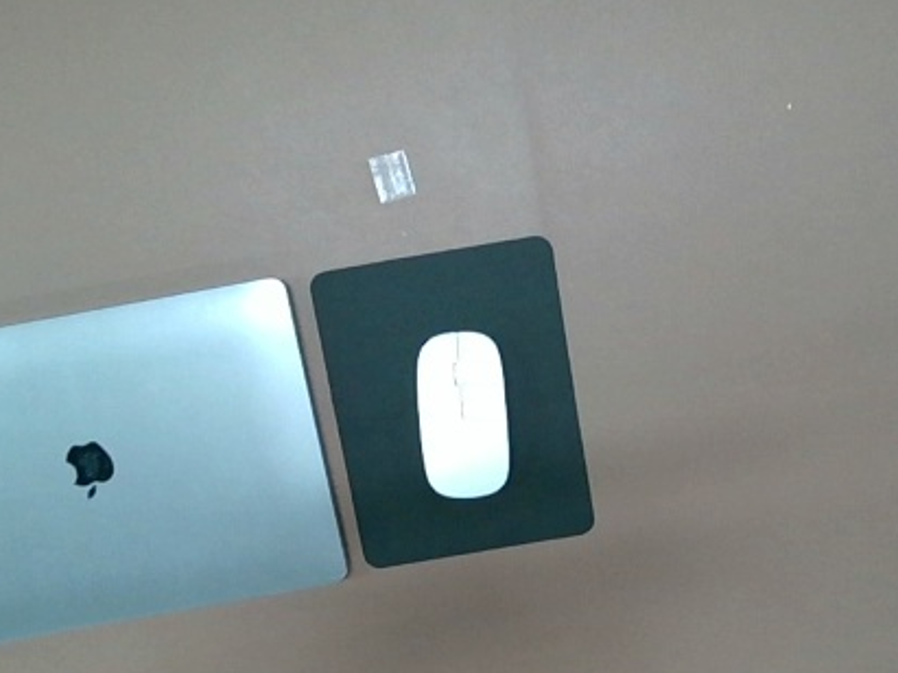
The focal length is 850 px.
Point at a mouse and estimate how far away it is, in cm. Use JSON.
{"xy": [464, 420], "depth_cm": 57.4}
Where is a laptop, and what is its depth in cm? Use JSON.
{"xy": [103, 464], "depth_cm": 56.8}
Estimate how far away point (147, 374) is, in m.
0.56
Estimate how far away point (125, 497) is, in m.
0.57
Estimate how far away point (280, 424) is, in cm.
56.8
